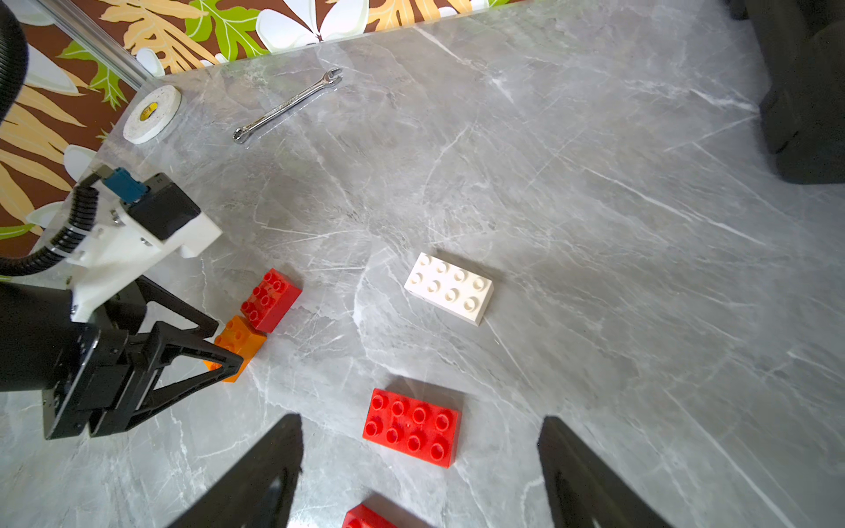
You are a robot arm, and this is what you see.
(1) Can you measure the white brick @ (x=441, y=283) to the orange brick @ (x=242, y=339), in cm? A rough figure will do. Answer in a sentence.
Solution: Measured in 3D, the distance from the white brick @ (x=441, y=283) to the orange brick @ (x=242, y=339) is 19 centimeters.
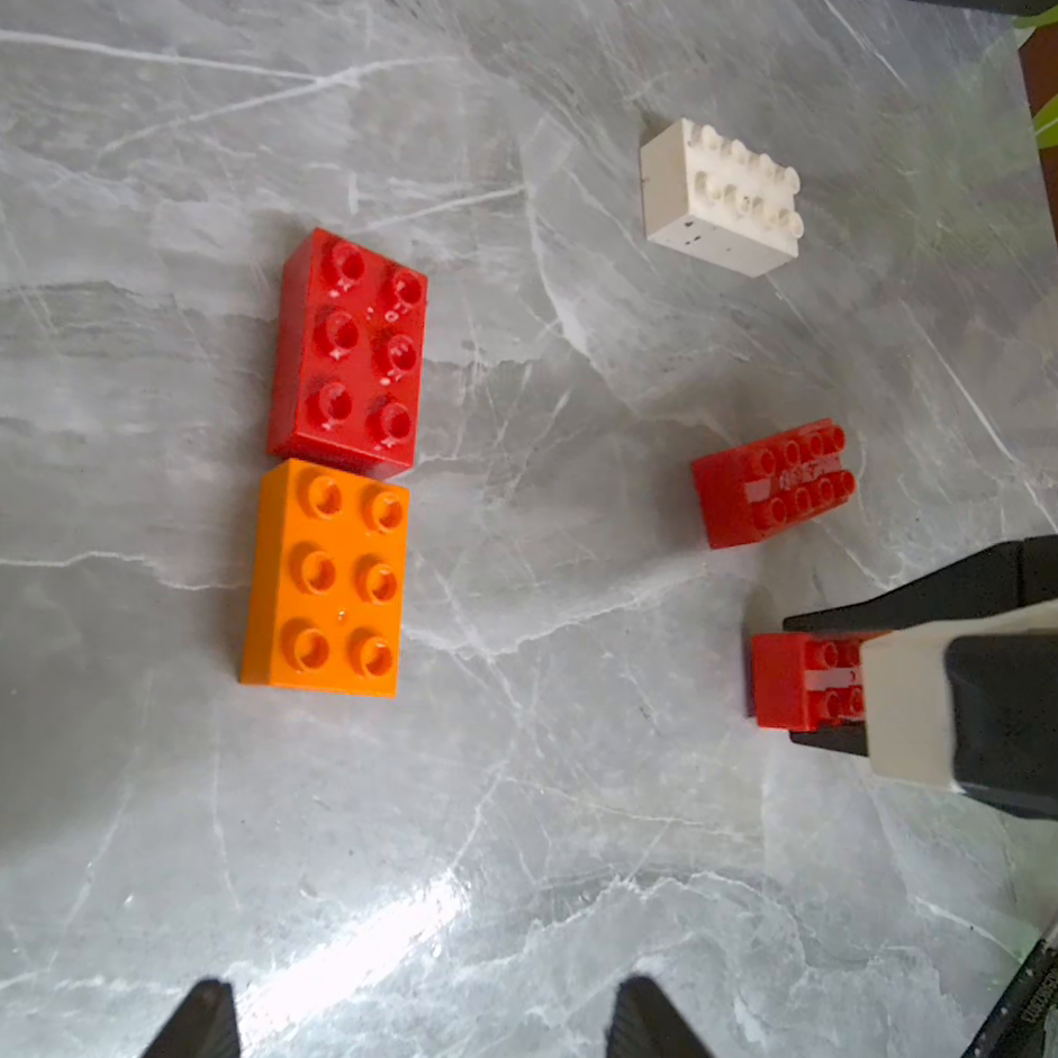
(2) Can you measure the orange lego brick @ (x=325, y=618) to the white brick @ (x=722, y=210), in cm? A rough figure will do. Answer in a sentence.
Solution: Measured in 3D, the distance from the orange lego brick @ (x=325, y=618) to the white brick @ (x=722, y=210) is 21 centimeters.
